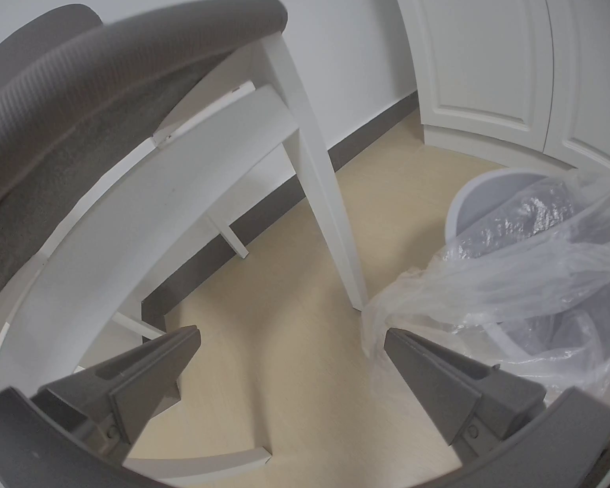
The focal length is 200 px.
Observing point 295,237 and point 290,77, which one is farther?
point 295,237

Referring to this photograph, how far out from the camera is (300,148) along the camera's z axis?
152 mm

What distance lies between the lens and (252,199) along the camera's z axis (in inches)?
22.85

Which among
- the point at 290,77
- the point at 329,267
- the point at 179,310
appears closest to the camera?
the point at 290,77

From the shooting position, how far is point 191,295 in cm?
57.2

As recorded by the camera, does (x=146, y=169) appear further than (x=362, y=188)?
No

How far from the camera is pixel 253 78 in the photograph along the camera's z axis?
0.116m

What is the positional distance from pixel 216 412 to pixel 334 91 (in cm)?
92.5

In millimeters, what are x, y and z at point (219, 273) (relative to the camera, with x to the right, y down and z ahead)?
(-260, 92, 590)

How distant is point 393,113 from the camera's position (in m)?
0.779

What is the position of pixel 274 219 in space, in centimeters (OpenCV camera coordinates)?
(-9.9, -7.9, 65.2)

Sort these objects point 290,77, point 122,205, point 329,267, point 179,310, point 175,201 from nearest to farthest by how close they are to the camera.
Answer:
point 122,205
point 175,201
point 290,77
point 329,267
point 179,310

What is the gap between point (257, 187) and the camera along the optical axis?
573mm

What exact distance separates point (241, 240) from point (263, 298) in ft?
0.705

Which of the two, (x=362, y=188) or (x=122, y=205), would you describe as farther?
(x=362, y=188)

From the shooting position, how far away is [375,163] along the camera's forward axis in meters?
0.682

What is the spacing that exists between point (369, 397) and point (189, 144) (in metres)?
0.391

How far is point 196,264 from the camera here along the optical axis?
55.2 cm

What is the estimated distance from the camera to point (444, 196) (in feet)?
1.588

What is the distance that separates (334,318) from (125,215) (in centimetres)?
38.6

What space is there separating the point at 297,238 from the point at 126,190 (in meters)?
0.513

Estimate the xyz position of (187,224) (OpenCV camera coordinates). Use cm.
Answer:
(-6.0, -0.9, 9.4)

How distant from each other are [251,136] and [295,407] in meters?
0.400
